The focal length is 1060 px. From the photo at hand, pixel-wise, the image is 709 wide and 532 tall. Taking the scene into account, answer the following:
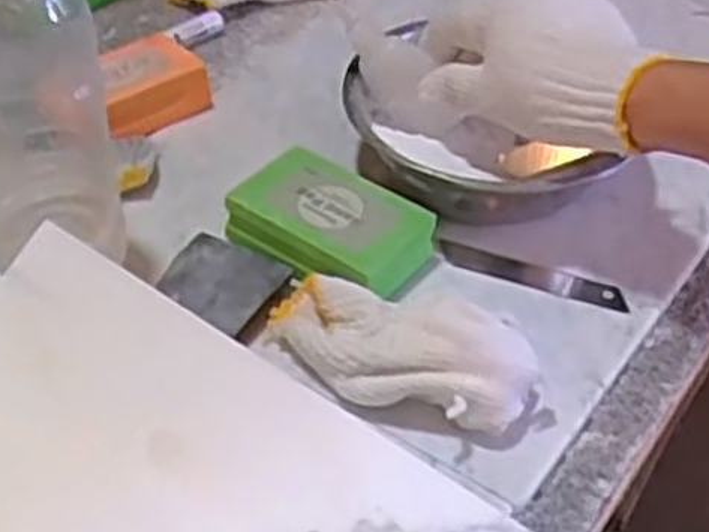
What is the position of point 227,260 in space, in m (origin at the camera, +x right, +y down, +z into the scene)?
(-0.063, -0.003, 0.524)

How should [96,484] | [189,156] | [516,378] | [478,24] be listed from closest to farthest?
[96,484], [516,378], [478,24], [189,156]

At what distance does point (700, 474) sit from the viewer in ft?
4.240

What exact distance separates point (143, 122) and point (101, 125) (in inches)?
5.55

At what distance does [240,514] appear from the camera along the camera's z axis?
1.198 ft

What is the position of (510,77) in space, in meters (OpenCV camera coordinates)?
(0.075, -0.091, 0.511)

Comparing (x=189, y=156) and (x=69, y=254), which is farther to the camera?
(x=189, y=156)

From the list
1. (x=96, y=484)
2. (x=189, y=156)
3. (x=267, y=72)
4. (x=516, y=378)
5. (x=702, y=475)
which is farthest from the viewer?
(x=702, y=475)

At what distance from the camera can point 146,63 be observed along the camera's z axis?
0.630 meters

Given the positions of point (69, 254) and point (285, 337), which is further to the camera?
point (285, 337)

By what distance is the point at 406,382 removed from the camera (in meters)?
0.460

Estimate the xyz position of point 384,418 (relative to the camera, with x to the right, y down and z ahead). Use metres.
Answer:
(0.013, 0.069, 0.473)

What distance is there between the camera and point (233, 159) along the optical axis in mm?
613

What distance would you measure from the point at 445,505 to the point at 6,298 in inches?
7.10

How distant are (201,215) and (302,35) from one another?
0.660 feet

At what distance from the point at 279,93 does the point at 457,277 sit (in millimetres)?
192

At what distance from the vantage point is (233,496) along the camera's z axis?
0.367 meters

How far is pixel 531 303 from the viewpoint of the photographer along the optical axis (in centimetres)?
53.4

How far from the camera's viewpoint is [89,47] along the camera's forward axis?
456 millimetres

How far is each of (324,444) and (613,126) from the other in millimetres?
201

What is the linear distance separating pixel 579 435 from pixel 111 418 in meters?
0.222

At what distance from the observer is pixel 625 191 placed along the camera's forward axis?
1.958ft

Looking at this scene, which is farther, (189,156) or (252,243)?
(189,156)
